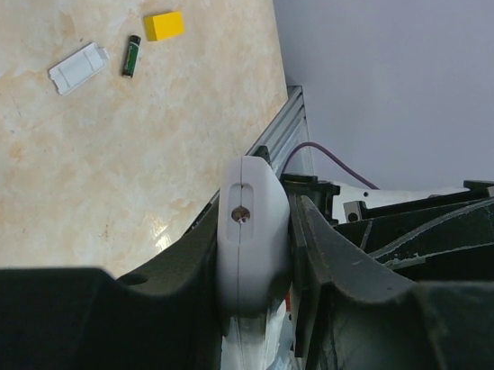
the white cover width estimate	1 inch
the white cover range from camera	13 inches
camera depth of the dark battery	15 inches
